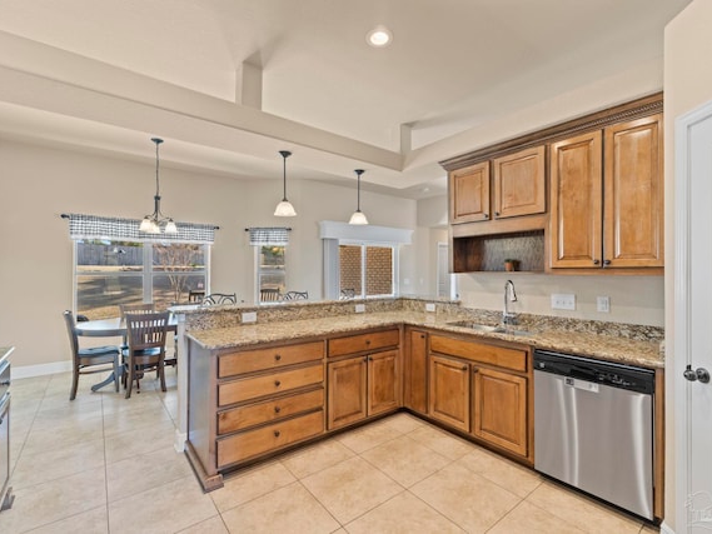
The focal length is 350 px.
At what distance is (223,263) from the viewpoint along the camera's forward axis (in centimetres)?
594

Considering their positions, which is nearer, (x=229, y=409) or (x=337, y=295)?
(x=229, y=409)

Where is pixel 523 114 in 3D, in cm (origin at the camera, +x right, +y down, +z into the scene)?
(131, -120, 273)

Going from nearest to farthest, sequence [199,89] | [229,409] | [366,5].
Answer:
[366,5], [229,409], [199,89]

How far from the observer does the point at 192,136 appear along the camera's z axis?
9.16ft

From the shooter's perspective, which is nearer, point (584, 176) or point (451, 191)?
point (584, 176)

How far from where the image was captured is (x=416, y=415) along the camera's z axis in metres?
3.26

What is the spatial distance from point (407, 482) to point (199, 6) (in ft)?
10.4

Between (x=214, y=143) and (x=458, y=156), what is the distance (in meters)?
2.15

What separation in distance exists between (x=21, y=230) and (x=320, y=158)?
413cm

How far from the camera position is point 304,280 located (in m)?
6.13

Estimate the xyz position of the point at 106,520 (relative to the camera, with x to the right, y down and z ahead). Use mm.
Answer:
(-1388, 1416, 1934)

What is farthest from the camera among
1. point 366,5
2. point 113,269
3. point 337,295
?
point 337,295

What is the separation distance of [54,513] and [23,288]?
374 cm

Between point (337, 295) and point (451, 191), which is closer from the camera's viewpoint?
point (451, 191)

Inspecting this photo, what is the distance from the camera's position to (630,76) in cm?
218

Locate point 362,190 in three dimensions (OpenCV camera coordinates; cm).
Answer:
(12, -150, 686)

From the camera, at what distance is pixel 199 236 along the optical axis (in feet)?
18.4

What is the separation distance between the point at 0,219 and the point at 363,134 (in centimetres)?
460

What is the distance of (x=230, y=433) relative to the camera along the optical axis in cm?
230

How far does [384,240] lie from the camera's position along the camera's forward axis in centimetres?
721

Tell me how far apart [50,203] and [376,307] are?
452 centimetres

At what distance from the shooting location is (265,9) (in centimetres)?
198
